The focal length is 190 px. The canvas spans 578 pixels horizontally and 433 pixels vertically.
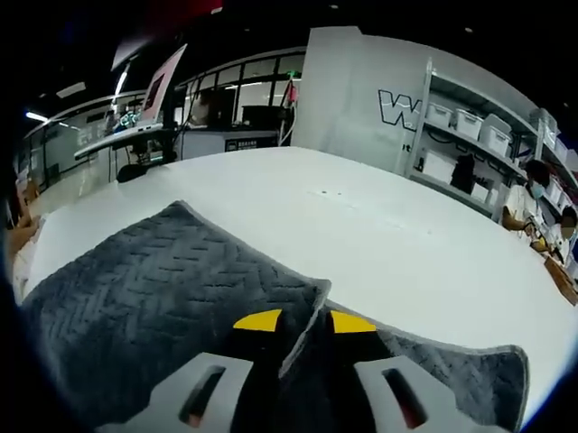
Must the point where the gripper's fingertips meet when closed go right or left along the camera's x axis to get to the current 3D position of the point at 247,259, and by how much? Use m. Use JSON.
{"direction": "left", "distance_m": 0.058}

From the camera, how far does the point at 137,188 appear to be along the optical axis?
30.0 centimetres

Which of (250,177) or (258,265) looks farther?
(250,177)

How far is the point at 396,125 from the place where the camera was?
6.315 ft

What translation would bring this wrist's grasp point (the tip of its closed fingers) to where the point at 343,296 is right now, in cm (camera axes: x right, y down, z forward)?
(2.9, 0.7, 3.0)

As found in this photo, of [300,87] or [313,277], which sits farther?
[300,87]

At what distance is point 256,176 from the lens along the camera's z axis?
0.416 meters

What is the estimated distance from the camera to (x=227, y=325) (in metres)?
0.110

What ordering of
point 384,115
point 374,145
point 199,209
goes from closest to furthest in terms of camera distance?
point 199,209 < point 374,145 < point 384,115

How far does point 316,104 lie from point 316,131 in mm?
392

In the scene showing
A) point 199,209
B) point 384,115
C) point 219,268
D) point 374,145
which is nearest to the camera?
point 219,268

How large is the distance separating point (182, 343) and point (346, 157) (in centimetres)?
105.1

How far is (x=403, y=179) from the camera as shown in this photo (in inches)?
27.34

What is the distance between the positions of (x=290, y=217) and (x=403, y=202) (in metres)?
0.312

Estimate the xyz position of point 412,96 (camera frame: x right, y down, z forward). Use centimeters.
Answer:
(141.5, -162.2, 164.3)

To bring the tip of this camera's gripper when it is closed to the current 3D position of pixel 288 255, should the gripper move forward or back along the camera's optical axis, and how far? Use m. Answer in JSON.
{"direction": "forward", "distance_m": 0.070}

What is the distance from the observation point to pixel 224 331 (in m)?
0.105

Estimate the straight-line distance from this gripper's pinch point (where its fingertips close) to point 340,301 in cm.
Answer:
3.6

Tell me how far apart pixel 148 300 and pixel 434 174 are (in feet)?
7.278

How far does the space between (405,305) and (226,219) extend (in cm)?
23.3

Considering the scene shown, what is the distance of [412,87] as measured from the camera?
1589 millimetres

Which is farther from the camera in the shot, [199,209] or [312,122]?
[312,122]

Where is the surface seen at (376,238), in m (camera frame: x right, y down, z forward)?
(0.108, 0.017, 0.252)

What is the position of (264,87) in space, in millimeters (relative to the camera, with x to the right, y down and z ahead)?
(-688, -2793, 3037)

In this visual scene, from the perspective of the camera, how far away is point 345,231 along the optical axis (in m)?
0.257

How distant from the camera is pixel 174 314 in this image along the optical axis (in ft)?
0.342

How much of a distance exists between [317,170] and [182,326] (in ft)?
1.724
